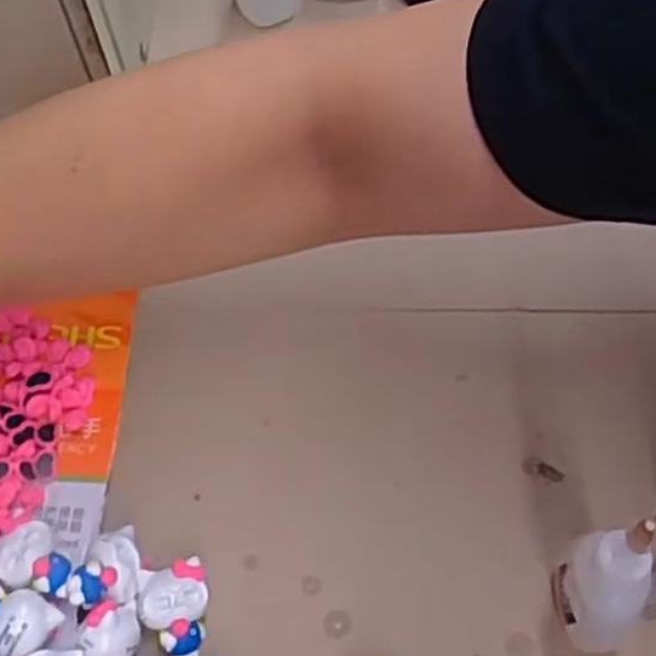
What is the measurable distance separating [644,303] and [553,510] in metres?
0.107

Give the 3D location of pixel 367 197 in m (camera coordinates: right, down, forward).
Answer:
(0.013, -0.044, 0.295)

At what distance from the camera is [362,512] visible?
36.1 cm

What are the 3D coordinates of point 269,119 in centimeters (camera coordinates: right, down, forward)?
(-1.9, -6.8, 28.2)

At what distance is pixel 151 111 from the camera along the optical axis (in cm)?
28.0

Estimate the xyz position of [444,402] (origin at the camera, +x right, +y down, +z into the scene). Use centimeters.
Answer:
(4.9, 3.1, 38.3)

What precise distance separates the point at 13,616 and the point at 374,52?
0.228m

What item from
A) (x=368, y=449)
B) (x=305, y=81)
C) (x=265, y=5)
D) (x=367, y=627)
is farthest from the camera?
(x=265, y=5)

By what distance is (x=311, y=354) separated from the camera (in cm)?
39.7

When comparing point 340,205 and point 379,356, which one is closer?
point 340,205

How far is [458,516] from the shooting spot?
359mm

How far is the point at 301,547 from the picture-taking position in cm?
35.4

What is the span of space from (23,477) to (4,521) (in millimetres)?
18

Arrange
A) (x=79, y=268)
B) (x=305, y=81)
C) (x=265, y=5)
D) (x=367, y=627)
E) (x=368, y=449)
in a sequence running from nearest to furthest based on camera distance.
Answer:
(x=305, y=81), (x=79, y=268), (x=367, y=627), (x=368, y=449), (x=265, y=5)

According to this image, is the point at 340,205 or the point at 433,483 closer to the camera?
the point at 340,205

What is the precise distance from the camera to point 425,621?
0.338 metres

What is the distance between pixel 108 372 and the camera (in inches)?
14.88

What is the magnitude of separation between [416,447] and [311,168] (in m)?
0.138

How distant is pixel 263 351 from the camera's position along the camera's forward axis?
0.398 m

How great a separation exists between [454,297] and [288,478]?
113mm

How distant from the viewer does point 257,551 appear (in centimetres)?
35.4

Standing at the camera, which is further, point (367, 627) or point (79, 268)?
point (367, 627)

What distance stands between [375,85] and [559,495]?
0.593 ft
